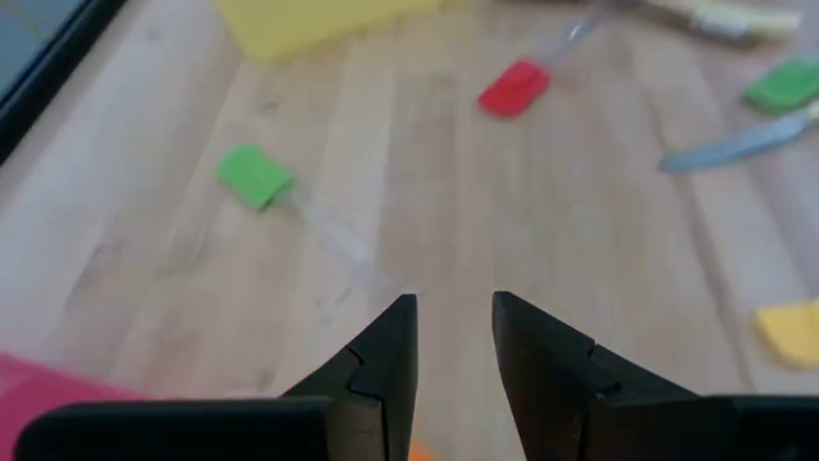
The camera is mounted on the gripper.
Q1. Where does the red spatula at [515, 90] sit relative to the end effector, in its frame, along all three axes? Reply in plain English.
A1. Move the gripper 6.7 cm right, 5.1 cm up and 23.7 cm forward.

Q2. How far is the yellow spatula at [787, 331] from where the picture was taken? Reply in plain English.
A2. Approximately 20.6 cm.

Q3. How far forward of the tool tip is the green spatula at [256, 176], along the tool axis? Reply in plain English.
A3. Looks like 18.6 cm.

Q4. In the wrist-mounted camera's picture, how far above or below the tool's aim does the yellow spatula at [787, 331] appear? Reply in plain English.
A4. You need 6.0 cm down.

